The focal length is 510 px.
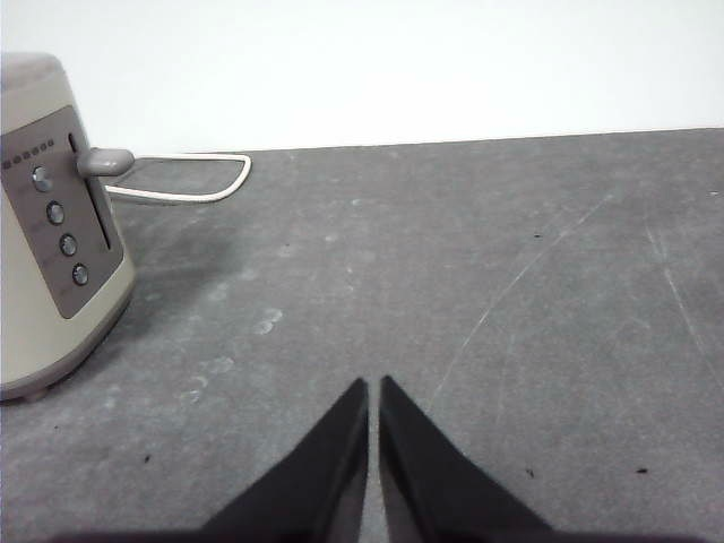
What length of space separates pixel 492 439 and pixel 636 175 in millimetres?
416

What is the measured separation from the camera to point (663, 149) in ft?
2.055

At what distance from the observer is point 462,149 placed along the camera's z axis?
67.6cm

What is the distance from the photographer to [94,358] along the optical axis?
1.138ft

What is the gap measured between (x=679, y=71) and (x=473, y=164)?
286 mm

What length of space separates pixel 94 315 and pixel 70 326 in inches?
0.86

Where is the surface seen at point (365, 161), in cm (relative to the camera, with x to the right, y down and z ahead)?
(-0.7, -14.1, 65.9)

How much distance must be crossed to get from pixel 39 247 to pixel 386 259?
0.251m

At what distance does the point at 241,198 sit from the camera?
1.899ft

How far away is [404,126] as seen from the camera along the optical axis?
0.693 m

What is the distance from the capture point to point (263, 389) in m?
0.312

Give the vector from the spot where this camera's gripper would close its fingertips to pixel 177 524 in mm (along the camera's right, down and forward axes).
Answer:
(-91, 88, 114)

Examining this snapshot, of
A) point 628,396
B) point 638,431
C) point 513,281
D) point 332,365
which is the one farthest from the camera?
point 513,281

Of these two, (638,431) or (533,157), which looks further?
(533,157)

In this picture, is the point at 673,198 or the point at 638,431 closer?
the point at 638,431

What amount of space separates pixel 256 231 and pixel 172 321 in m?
0.151

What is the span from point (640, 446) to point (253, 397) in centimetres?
21.3

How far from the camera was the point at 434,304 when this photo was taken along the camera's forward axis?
0.378 meters

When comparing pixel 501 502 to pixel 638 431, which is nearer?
pixel 501 502

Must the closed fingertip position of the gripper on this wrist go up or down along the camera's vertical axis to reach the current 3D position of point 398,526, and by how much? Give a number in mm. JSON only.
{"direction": "down", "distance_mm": 18}

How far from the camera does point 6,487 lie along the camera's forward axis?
259 millimetres

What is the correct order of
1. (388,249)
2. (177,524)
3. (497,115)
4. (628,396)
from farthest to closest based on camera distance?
(497,115) → (388,249) → (628,396) → (177,524)

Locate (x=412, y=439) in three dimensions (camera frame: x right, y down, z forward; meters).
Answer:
(0.007, 0.030, 0.089)

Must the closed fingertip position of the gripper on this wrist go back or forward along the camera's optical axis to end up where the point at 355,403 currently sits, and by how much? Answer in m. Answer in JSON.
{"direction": "back", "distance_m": 0.018}

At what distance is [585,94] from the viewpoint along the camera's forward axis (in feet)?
2.166

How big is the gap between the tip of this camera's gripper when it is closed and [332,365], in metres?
0.208

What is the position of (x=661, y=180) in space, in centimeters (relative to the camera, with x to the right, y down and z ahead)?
(31.0, -9.6, 54.7)
